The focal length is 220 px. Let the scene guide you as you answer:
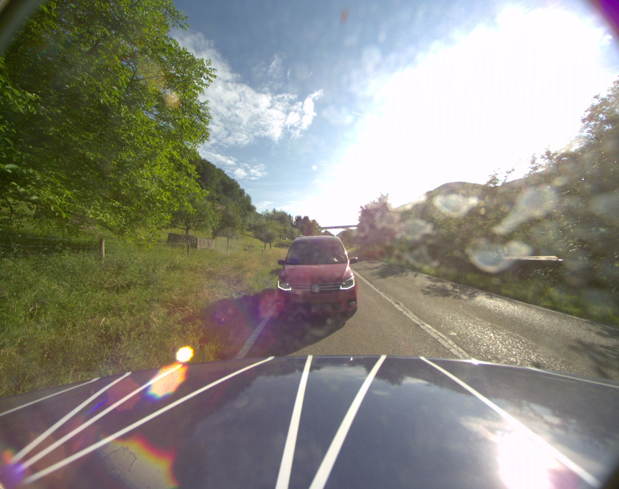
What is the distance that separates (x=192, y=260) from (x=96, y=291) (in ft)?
15.4

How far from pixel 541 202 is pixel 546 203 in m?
0.58

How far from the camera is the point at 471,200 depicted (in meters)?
17.3

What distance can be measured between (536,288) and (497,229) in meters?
3.39

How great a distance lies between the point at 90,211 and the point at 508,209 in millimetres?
23610

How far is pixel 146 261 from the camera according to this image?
7.65 m

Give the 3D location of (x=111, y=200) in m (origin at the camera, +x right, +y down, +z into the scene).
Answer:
(-7.00, -1.64, 7.63)

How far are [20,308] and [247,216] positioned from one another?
62.9 metres

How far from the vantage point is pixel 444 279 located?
897cm

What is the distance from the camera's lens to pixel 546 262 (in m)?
8.37

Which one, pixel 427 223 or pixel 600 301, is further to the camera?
pixel 427 223

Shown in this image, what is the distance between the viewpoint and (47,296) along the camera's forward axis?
387 cm

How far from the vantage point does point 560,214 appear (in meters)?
6.56

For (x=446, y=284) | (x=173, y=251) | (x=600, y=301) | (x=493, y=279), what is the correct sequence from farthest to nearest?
(x=173, y=251)
(x=493, y=279)
(x=446, y=284)
(x=600, y=301)

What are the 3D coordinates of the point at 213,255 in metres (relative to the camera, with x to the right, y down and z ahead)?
(-5.43, 0.48, 12.19)

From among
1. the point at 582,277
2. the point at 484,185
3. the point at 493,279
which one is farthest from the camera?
the point at 484,185

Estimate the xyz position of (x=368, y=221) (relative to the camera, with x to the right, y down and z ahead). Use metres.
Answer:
(8.29, -3.58, 31.23)

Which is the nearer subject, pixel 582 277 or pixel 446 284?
pixel 582 277

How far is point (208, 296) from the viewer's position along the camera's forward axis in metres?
6.07

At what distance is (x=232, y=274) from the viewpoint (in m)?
9.60

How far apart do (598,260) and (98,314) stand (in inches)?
466

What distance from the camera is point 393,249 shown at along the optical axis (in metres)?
24.3

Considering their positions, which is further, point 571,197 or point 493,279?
point 493,279
